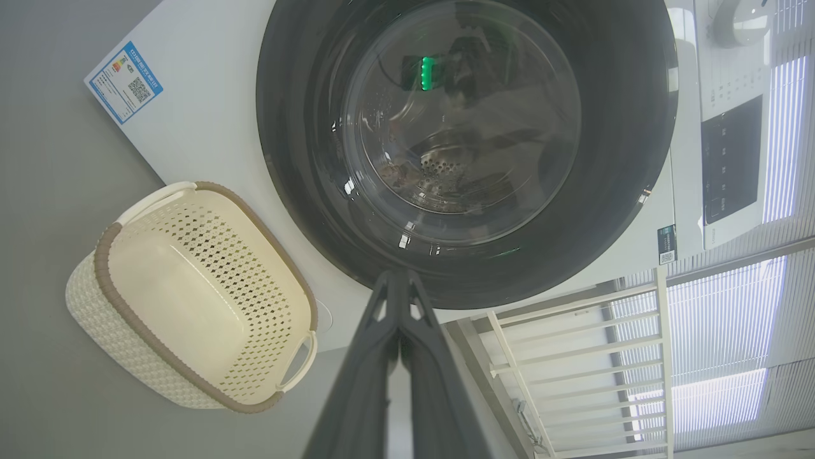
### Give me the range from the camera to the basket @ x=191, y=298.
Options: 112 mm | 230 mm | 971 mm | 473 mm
473 mm

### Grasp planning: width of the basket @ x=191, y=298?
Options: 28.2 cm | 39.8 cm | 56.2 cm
28.2 cm

